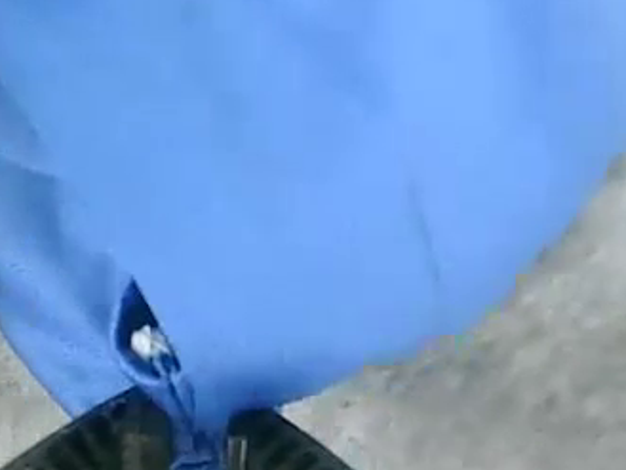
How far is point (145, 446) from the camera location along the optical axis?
117 mm

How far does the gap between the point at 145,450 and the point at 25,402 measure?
82mm

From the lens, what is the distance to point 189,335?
132 millimetres

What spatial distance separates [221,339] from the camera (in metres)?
0.13

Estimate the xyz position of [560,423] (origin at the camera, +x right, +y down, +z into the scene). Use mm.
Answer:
(58, 44, 206)

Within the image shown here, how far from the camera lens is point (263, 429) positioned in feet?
0.41

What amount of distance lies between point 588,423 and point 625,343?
0.02 meters

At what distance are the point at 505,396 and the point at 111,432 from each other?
0.11 meters

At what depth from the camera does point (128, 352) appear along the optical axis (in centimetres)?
13.3

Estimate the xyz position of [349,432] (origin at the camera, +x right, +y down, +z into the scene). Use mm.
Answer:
(8, 46, 199)

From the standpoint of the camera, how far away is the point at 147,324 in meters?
0.13

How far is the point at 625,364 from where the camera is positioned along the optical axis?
0.680 feet

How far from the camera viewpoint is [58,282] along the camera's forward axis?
0.13 m

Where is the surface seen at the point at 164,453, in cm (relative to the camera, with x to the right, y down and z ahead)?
(-2.1, 3.2, 12.1)

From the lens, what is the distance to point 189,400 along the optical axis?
0.435 ft
